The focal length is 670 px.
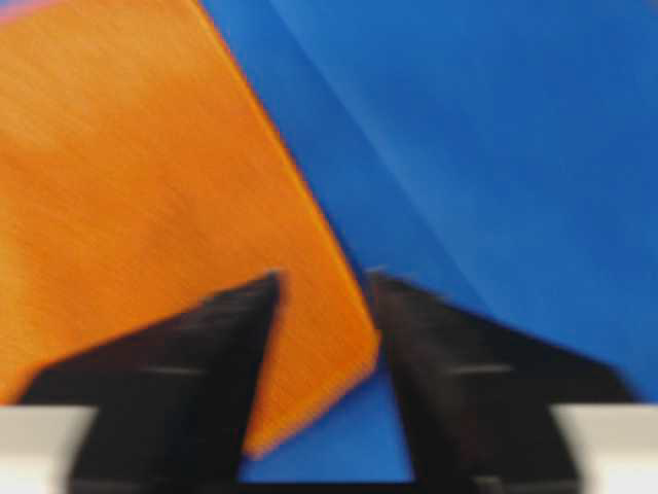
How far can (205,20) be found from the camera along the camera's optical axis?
35.4cm

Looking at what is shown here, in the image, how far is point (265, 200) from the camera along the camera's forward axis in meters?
0.31

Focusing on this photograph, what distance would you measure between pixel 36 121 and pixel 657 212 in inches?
11.71

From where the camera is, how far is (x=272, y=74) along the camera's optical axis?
339 mm

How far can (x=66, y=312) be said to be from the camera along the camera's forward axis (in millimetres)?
294

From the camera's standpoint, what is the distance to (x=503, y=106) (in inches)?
12.62

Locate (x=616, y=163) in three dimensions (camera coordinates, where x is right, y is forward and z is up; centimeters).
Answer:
(13.2, 30.2, 4.2)

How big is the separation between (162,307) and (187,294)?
12 mm

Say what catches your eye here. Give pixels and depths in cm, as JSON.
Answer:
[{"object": "towel", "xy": [134, 185], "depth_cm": 31.7}]

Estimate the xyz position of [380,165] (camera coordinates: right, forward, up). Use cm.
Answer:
(2.6, 31.3, 4.3)

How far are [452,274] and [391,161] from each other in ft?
0.21

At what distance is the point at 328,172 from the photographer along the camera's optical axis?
31.3cm

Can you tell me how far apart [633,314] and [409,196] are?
10.7 centimetres

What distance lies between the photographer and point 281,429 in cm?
27.0

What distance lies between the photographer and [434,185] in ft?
1.00
